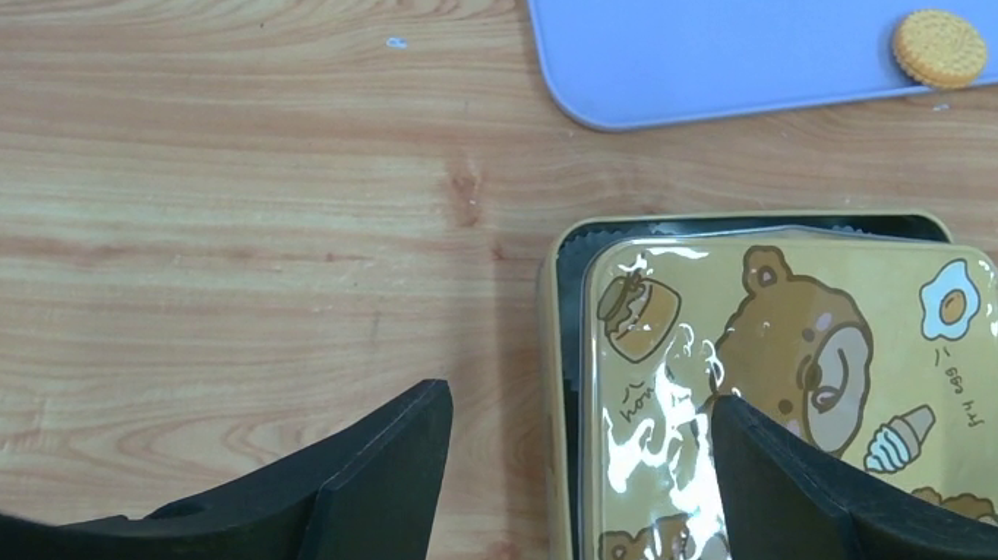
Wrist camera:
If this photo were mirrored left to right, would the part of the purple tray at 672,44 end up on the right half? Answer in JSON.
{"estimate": "no"}
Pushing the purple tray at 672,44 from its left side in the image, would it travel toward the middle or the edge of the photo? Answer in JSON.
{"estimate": "the edge"}
